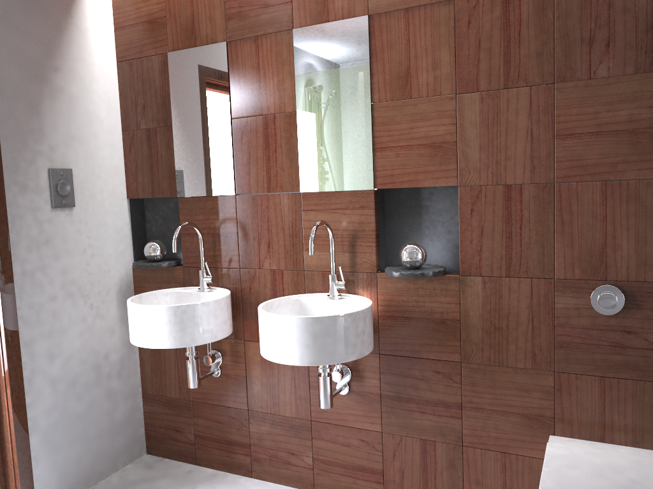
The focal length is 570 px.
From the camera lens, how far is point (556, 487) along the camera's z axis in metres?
1.56

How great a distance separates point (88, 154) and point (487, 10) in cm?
174

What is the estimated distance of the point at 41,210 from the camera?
2.29 metres

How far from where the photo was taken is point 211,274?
8.25 ft

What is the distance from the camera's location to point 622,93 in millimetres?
1730

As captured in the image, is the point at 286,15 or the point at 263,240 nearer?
the point at 286,15

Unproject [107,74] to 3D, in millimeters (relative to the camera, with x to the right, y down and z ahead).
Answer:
(-1000, -778, 2581)

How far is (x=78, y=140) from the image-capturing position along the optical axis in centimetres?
244

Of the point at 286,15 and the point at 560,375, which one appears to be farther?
the point at 286,15

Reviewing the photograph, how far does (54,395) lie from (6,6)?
5.08 feet

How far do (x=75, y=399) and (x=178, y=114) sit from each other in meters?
1.32

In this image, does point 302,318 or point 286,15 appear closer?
point 302,318

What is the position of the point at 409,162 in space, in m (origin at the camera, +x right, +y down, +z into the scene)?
(0.30, -0.30, 2.06)

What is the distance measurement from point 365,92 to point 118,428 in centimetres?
190

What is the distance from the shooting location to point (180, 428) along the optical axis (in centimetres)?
270

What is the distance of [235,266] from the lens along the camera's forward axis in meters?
2.45

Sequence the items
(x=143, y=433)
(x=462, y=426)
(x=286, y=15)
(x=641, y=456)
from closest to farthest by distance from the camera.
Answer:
(x=641, y=456), (x=462, y=426), (x=286, y=15), (x=143, y=433)

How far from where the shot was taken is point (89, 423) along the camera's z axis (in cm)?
251

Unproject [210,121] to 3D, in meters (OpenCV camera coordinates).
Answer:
(-0.50, -0.53, 2.42)

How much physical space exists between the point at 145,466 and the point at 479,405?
163 centimetres

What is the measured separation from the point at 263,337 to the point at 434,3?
1303 millimetres

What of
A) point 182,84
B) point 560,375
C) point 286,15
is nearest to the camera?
point 560,375

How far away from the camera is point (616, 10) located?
1.71 m
